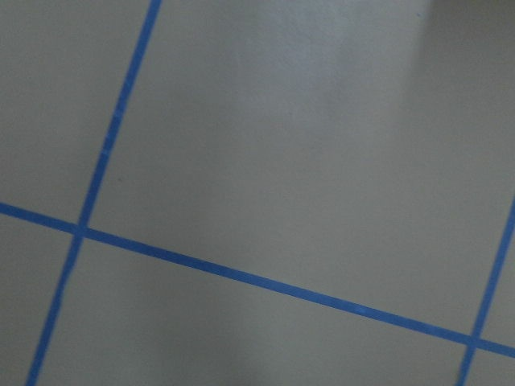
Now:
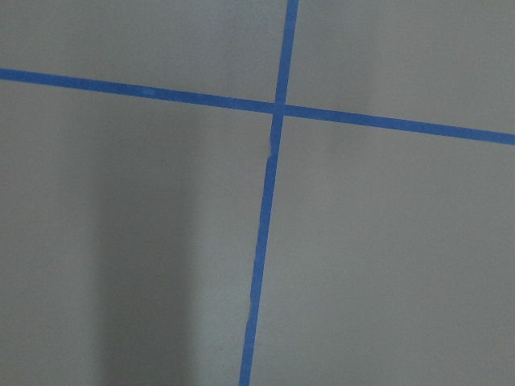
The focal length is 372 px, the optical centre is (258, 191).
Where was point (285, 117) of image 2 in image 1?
[478, 351]
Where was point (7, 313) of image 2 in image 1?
out of view
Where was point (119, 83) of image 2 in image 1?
[336, 299]
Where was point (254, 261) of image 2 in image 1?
out of view
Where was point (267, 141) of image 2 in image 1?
[459, 370]
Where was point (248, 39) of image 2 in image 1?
[458, 276]
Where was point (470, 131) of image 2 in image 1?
out of view
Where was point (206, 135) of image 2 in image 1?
[405, 357]
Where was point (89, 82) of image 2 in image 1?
[309, 294]
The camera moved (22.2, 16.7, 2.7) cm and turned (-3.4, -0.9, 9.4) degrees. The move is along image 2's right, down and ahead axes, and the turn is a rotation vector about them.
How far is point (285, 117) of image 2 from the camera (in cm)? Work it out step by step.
In image 1: (478, 351)
Lens distortion: small
With the camera's turn undone = (478, 351) rotated by (3.4, 0.9, -9.4) degrees = (503, 289)
Shift in x = 503 - 285 = 218 px
Pixels from centre = 503 - 258 = 245 px
Depth = (focal length · move right - pixels from centre · move ahead) / shift = (372 · 22.2 - 245 · 2.7) / 218 = (8258.4 - 661.5) / 218 = 7596.9 / 218 = 34.8 cm
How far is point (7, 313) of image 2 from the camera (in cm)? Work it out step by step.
In image 1: out of view, so can't triangulate
Depth by eye ≈ 34.6 cm
